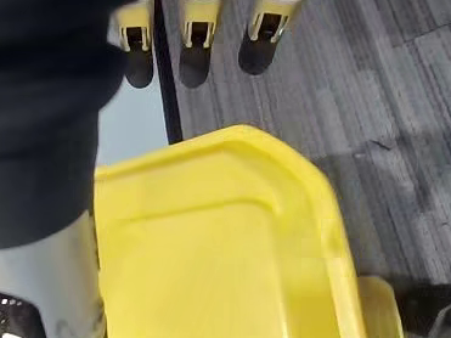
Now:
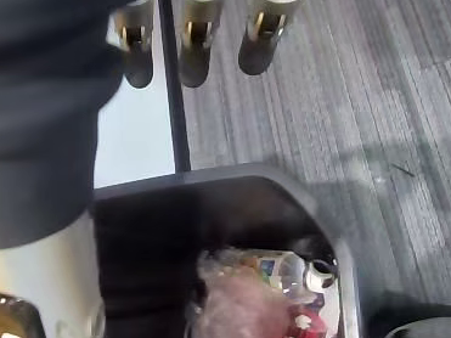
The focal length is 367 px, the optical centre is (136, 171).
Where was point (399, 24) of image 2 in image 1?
[371, 8]
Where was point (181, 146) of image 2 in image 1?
[176, 139]
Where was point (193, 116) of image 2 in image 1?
[187, 108]
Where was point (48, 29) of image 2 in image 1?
on the gripper
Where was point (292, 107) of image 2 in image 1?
[276, 93]
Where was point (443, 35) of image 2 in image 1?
[412, 15]
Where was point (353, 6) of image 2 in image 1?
out of view
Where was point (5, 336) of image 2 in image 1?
on the gripper
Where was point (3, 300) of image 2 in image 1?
on the gripper
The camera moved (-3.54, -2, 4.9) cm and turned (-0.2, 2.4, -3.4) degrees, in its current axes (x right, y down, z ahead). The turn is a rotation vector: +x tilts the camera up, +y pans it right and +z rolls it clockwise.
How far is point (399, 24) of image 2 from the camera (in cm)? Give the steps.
In image 1: (371, 8)
Lens distortion: small
Corrected for the turn = (371, 8) rotated by (0.2, -2.4, 3.4) degrees = (359, 24)
Shift in x = 359 - 399 = -40 px
Pixels from centre = 359 - 136 = 223 px
Depth = (focal length × move right - pixels from centre × move ahead) / shift = (367 × (-3.54) - 223 × 4.9) / (-40) = (-1299.18 - 1092.7) / (-40) = -2391.88 / (-40) = 59.8 cm
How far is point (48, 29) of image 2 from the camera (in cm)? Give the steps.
In image 1: it moves with the camera, so can't triangulate
Depth by eye ≈ 4.3 cm
